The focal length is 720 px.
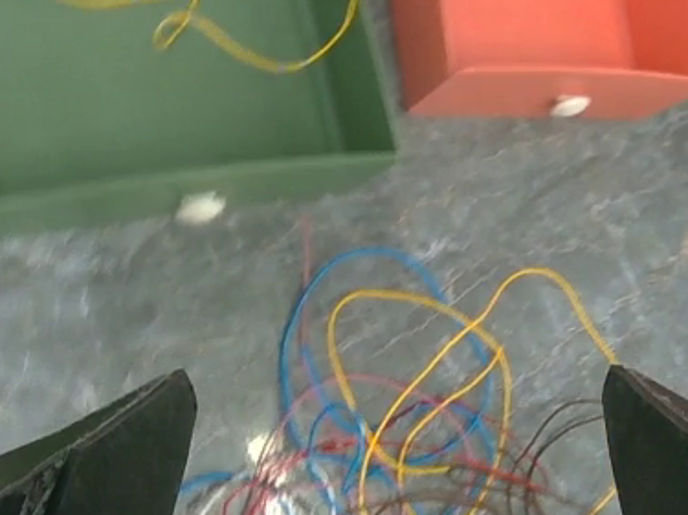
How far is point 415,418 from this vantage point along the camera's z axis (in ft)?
1.257

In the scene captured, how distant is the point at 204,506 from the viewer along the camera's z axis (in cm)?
33.7

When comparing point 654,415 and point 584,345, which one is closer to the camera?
point 654,415

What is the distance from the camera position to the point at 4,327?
0.322m

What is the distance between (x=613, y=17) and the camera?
482 millimetres

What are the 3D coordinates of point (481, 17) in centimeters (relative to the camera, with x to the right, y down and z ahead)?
(8.4, -14.7, 44.1)

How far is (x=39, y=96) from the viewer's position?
34.2 cm

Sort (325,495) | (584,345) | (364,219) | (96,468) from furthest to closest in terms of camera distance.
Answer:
(584,345) > (364,219) > (325,495) > (96,468)

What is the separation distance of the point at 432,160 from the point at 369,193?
4.6cm

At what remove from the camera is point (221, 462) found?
1.128 feet

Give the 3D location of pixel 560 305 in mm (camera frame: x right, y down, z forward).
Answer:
(133, 29, 431)

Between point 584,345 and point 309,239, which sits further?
point 584,345

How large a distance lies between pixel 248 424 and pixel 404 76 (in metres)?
0.208

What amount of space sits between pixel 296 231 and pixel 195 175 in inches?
3.72

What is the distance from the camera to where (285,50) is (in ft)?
1.278

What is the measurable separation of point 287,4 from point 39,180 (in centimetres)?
15.7

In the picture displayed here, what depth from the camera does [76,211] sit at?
0.299 meters

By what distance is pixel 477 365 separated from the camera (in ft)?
1.321

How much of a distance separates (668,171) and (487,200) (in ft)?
0.505

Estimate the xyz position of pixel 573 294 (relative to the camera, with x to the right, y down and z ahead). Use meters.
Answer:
(0.142, 0.023, 0.435)

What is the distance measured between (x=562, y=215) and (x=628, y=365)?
4.16 inches

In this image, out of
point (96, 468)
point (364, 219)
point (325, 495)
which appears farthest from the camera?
point (364, 219)

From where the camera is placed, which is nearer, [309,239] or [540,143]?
[309,239]
